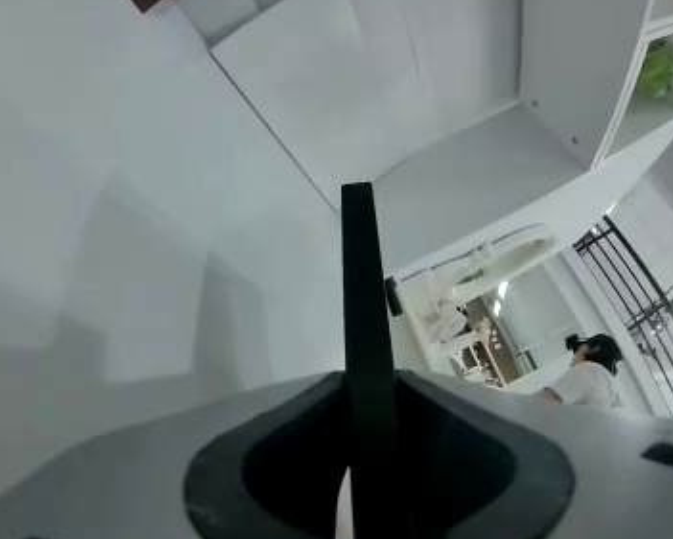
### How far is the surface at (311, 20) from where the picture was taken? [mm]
The surface at (311, 20) sits about 306 mm away.

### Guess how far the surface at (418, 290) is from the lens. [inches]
Its depth is about 48.2 in.

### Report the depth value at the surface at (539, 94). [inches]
I'd estimate 17.2 in.

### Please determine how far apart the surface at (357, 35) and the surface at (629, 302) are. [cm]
Close to 467.9 cm.

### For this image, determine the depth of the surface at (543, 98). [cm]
The depth is 43.4 cm.

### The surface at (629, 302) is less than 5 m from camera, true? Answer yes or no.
yes

